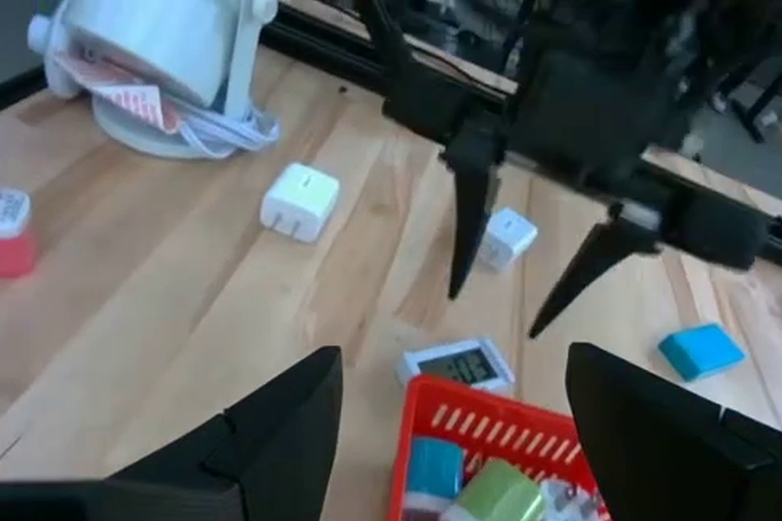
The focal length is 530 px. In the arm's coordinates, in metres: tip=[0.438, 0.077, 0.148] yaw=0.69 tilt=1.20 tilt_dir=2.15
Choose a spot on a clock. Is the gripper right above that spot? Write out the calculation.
Clock: pixel (457, 364)
Where the gripper would land: below the image
Offset right in the image ~ 0.055 m
Offset up in the image ~ 0.125 m
Image right, in the arm's axes = (cos(yaw), sin(yaw)) = (cos(0.69), sin(0.69)) = (0.771, 0.637)
Image up, in the arm's axes = (-sin(yaw), cos(yaw)) = (-0.637, 0.771)
Move = offset right * image right + offset up * image up = 0.055 * (0.771, 0.637) + 0.125 * (-0.637, 0.771) = (-0.037, 0.131) m
Goal = tip + move = (0.438, 0.077) + (-0.037, 0.131) = (0.401, 0.208) m
Length of the move = sqrt((-0.037)**2 + 0.131**2) = 0.136 m
Lined up (within 0.02 m)? 0.136 >= 0.02, so no
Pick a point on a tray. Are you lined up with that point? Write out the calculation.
Tray: pixel (467, 433)
Where the gripper would land: below the image
Offset right in the image ~ 0.050 m
Offset up in the image ~ 0.068 m
Image right, in the arm's axes = (cos(yaw), sin(yaw)) = (cos(0.69), sin(0.69)) = (0.771, 0.637)
Image up, in the arm's axes = (-sin(yaw), cos(yaw)) = (-0.637, 0.771)
Move = offset right * image right + offset up * image up = 0.050 * (0.771, 0.637) + 0.068 * (-0.637, 0.771) = (-0.005, 0.084) m
Goal = tip + move = (0.438, 0.077) + (-0.005, 0.084) = (0.433, 0.161) m
Length of the move = sqrt((-0.005)**2 + 0.084**2) = 0.084 m
Lined up (within 0.02 m)? 0.084 >= 0.02, so no
